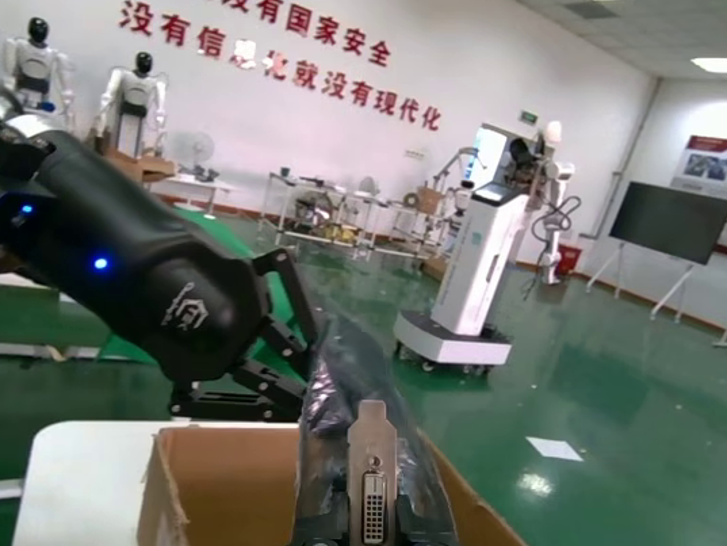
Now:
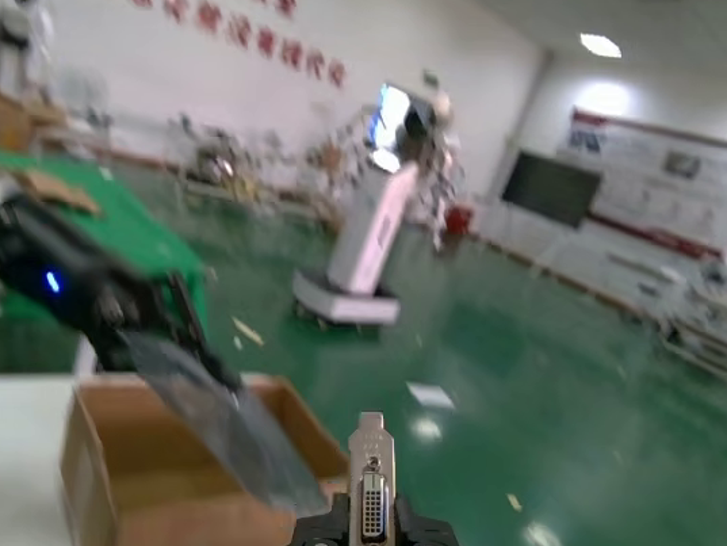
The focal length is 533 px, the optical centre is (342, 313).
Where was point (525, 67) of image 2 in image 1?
[632, 95]
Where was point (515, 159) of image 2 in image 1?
[624, 193]
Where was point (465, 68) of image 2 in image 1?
[565, 103]
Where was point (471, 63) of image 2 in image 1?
[572, 97]
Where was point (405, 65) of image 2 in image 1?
[501, 107]
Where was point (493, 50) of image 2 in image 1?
[595, 82]
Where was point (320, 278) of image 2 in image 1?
[423, 320]
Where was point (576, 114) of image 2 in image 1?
[693, 139]
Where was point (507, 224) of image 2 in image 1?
[618, 262]
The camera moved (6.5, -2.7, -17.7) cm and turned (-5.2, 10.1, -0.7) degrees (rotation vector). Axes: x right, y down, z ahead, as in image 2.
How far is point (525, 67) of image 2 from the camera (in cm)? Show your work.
In image 1: (632, 95)
Lens distortion: small
Without the rotation = (632, 95) rotated by (5.2, -10.1, 0.7) degrees = (531, 59)
Disparity in y = 59 - 67 = -8 px, too small to triangulate
Estimated depth ≈ 822.8 cm
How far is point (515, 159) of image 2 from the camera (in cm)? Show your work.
In image 1: (624, 193)
Lens distortion: small
Without the rotation = (624, 193) rotated by (5.2, -10.1, 0.7) degrees = (520, 154)
Disparity in x = 520 - 515 = 5 px, too small to triangulate
Estimated depth ≈ 833.2 cm
